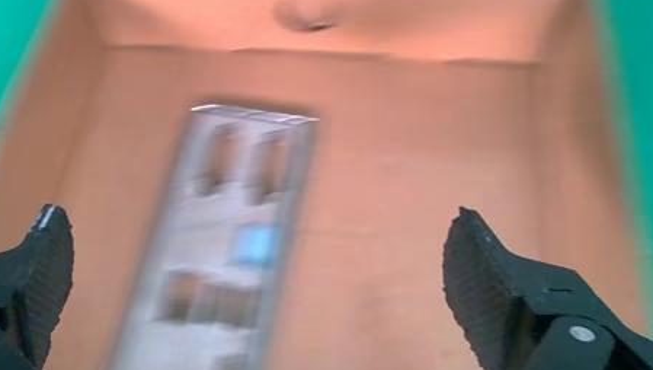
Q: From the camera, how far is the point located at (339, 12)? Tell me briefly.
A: It's roughly 11.0 inches from the lens.
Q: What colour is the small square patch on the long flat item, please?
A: The small square patch is light blue.
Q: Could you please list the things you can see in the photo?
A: Cardboard box, long greyish object, gripper fingers, green surface
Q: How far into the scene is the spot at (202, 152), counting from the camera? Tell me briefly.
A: Depth: 10.7 inches.
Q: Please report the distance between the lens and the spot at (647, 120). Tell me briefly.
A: Around 10.0 inches.
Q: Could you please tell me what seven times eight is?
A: Fifty-six
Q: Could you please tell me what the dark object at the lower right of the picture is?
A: It is one of the gripper's fingers.
